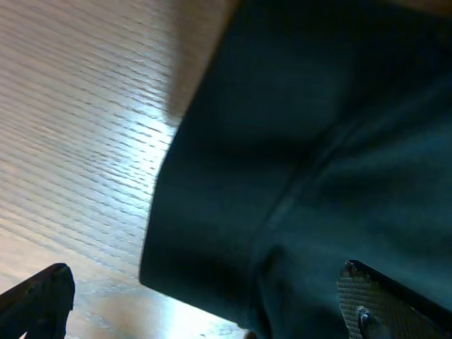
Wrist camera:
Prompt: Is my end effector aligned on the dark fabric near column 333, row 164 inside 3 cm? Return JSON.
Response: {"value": false}

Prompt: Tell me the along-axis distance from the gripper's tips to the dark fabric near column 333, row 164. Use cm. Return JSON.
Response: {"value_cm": 7}

